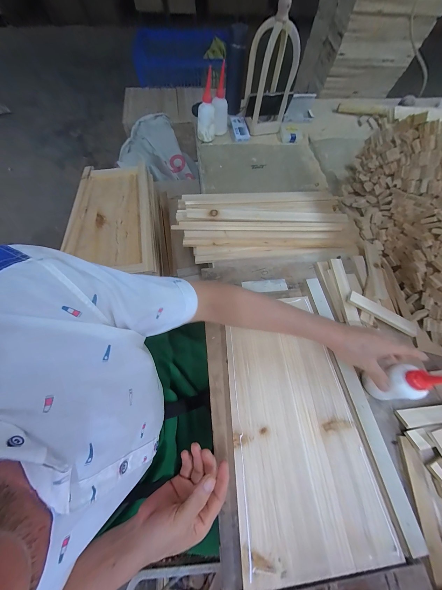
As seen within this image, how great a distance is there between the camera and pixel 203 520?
0.26 m

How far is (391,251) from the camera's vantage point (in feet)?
1.73

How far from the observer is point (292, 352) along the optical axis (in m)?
0.41

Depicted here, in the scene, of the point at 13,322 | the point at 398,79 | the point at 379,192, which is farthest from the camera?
the point at 398,79

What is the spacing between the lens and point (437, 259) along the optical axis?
0.42 m

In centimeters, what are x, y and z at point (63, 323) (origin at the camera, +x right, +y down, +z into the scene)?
(-13.5, 2.4, 17.3)

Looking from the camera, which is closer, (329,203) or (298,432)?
(298,432)

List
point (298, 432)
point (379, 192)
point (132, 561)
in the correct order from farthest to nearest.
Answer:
1. point (379, 192)
2. point (298, 432)
3. point (132, 561)

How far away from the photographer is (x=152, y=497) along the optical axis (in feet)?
0.95

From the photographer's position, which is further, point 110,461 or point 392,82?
point 392,82

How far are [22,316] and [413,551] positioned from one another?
581 millimetres

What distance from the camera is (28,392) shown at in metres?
0.15

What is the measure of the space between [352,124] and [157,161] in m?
0.89

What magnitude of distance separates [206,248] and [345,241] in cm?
38.6

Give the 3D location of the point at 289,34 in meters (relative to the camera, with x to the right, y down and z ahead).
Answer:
(0.201, -0.767, 0.595)

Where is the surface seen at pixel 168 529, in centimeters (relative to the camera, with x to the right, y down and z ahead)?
(-6.4, 28.3, 24.4)

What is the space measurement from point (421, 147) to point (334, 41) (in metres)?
1.20

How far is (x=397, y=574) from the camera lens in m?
0.29

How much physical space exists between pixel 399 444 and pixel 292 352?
238mm

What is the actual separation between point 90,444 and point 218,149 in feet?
2.83

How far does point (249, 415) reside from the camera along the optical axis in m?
0.37

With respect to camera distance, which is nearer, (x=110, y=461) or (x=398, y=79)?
(x=110, y=461)

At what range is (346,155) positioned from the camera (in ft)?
2.34
